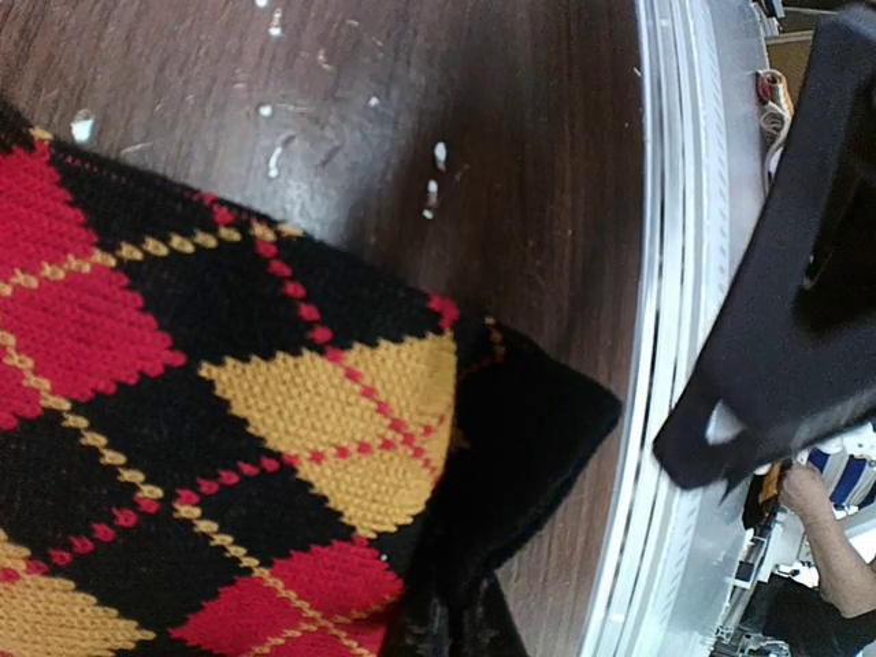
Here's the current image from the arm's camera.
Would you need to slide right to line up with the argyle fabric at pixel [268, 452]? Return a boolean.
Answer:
False
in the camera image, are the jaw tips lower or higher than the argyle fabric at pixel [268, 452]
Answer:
Lower
